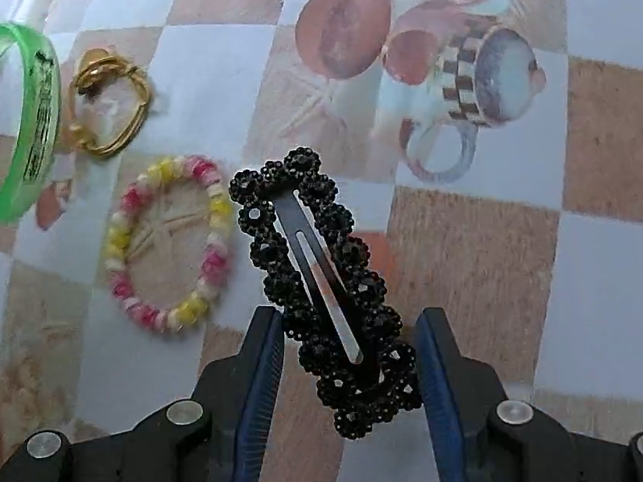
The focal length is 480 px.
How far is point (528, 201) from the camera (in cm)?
17.2
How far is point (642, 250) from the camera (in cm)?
15.9
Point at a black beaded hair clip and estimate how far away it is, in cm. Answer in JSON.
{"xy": [366, 390], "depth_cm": 12.2}
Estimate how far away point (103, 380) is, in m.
0.19
